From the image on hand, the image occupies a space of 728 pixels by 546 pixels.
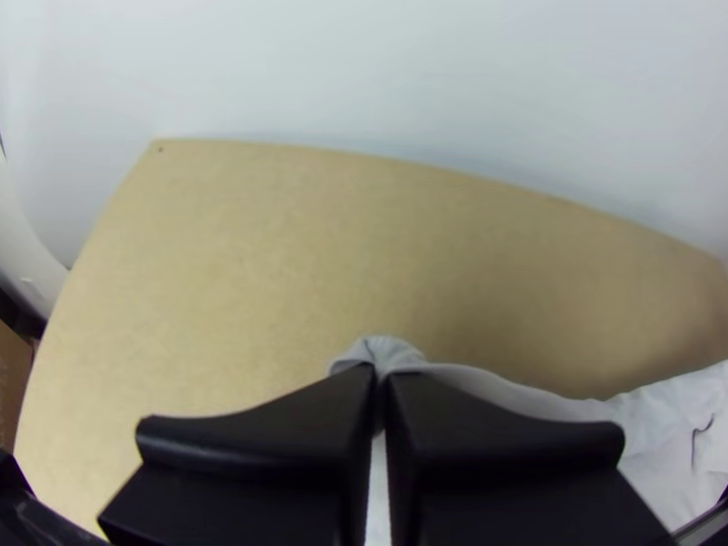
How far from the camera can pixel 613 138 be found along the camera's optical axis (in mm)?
404

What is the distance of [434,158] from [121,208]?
0.406 meters

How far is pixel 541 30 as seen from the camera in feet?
0.969

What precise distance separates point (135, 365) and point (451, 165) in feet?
1.483

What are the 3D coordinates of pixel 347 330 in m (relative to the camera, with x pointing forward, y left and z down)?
(0.285, 0.014, 0.047)

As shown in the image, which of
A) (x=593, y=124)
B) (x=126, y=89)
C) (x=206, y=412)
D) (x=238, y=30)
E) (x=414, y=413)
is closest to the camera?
(x=414, y=413)

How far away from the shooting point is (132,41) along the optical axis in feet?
0.934

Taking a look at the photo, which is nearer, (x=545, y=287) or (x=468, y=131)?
(x=545, y=287)

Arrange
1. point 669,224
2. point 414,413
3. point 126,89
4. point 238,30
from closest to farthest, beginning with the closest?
point 414,413, point 238,30, point 126,89, point 669,224

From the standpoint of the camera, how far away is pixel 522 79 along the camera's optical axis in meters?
0.354

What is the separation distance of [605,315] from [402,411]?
1.315 ft

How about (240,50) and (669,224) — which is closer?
(240,50)

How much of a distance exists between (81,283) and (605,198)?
0.757 m

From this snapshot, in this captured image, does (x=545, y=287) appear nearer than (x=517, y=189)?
Yes

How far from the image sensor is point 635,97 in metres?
0.340

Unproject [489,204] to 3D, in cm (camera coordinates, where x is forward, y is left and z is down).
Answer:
(42.2, -16.0, -8.8)

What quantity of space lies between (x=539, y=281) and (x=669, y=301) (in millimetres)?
286

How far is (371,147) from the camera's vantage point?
44.7 centimetres

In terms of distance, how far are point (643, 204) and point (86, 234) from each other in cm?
111.2

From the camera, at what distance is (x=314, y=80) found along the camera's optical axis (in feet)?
1.197

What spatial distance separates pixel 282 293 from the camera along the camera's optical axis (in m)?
0.295

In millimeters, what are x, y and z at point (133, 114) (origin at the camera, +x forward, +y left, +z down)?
(370, 320, -219)

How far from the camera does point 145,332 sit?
0.815 feet
